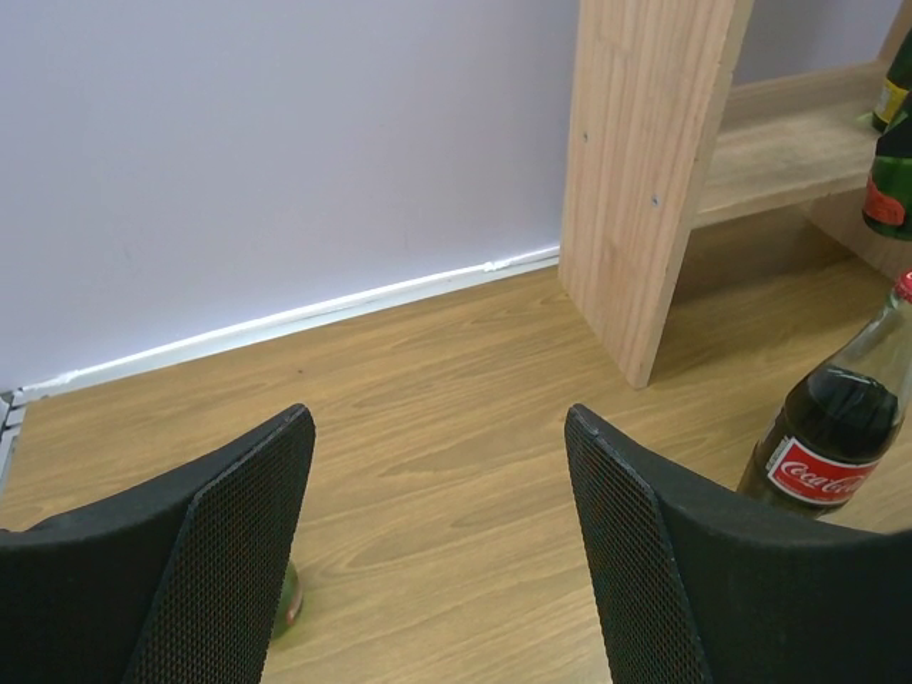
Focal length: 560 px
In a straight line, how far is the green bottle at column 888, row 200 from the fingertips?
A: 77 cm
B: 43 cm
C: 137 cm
B: 43 cm

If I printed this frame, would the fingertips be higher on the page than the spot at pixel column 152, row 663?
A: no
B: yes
B: yes

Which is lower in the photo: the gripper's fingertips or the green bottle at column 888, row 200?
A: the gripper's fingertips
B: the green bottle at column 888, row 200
A: the gripper's fingertips

